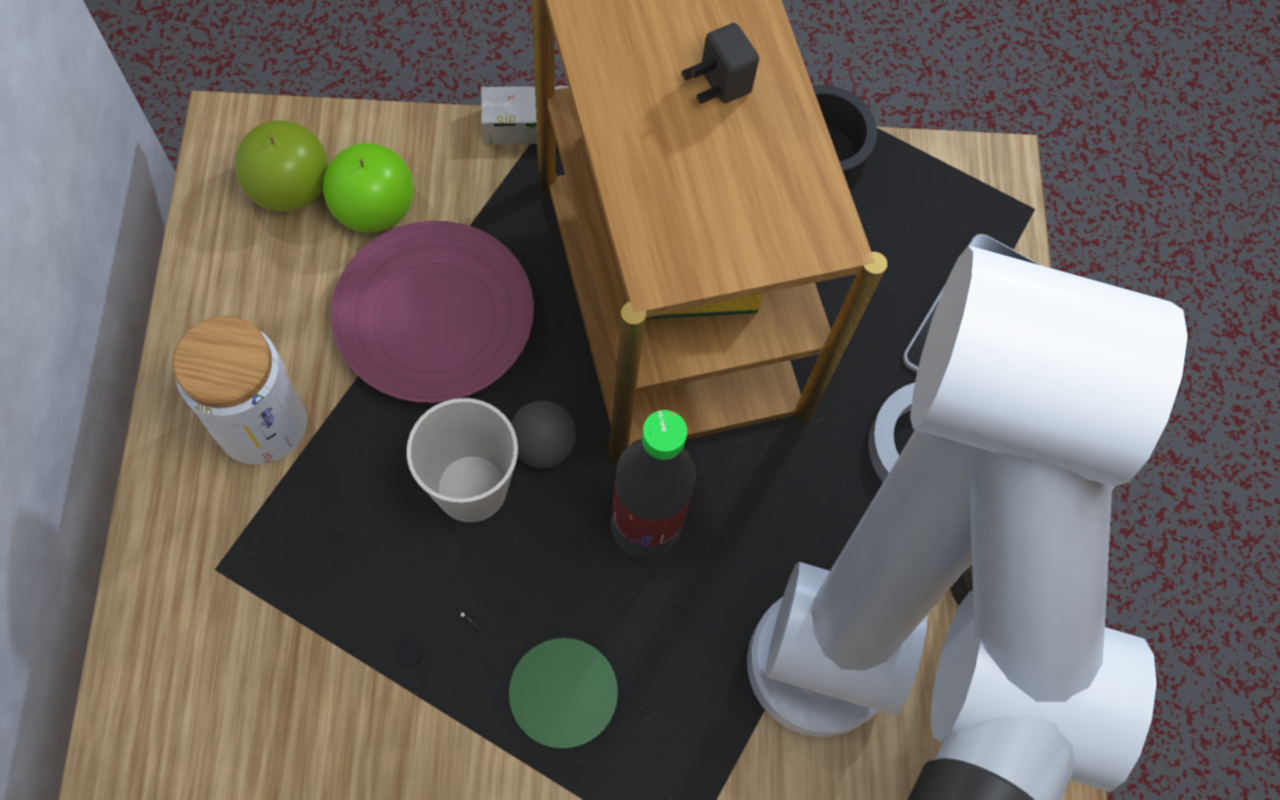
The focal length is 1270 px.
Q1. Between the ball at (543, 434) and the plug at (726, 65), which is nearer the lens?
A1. The plug

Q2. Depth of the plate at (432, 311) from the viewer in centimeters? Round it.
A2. 114 cm

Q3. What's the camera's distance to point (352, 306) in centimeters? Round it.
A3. 113 cm

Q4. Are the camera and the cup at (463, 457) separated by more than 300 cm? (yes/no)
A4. No

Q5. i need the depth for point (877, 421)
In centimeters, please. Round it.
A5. 110 cm

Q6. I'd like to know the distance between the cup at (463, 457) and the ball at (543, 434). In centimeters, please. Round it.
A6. 9 cm

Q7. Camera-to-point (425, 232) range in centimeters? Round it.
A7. 115 cm

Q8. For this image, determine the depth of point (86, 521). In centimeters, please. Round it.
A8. 117 cm

